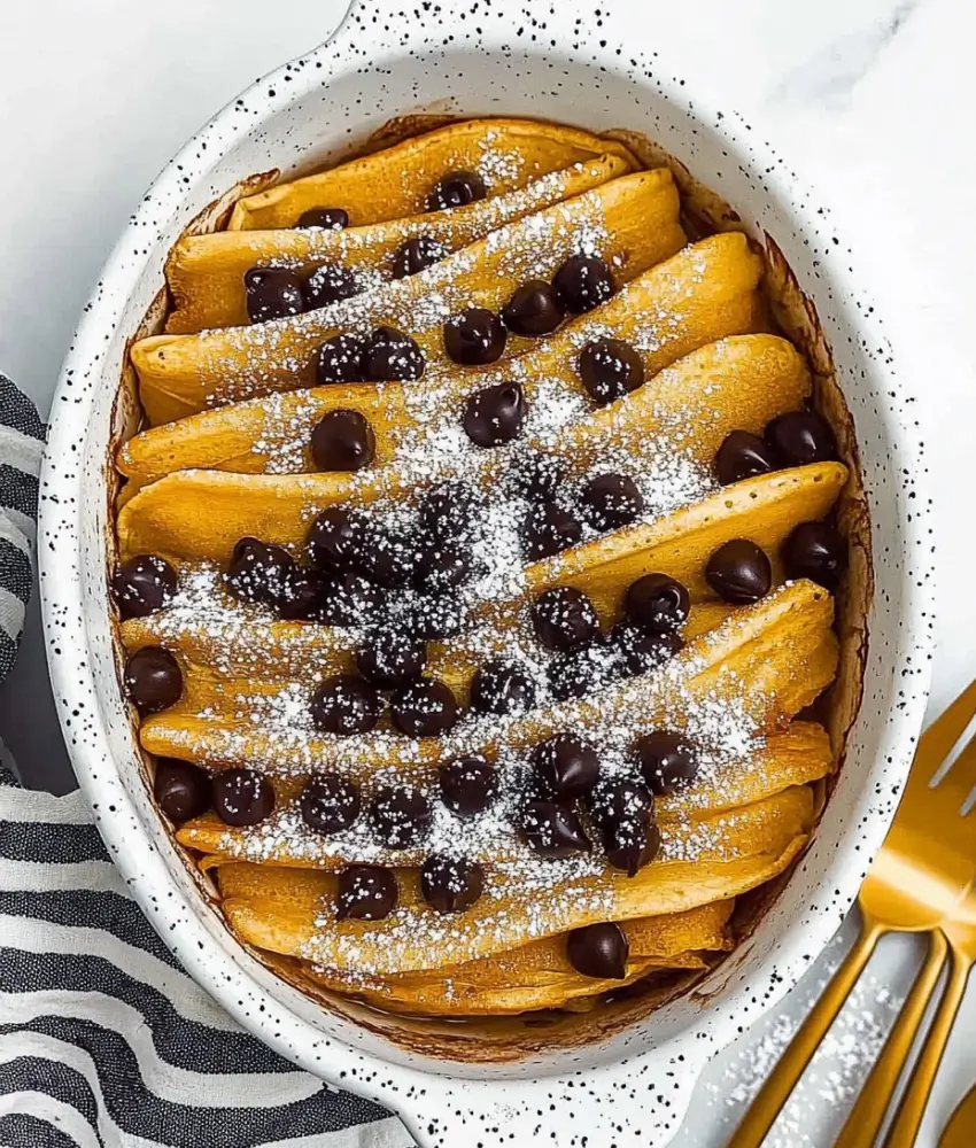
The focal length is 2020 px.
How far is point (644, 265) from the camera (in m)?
0.400
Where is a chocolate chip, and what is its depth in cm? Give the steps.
Position in the image: (802, 439)
Edges: (765, 431), (836, 445)
Size in pixels = sqrt((836 - 765)^2 + (445 - 431)^2) = 72 px
True size: about 1.4 cm
Distance from the camera = focal length * true size / size in pixels = 2020 * 1.4 / 72 = 39.3 cm
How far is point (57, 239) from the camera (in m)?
0.439
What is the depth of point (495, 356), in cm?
38.7
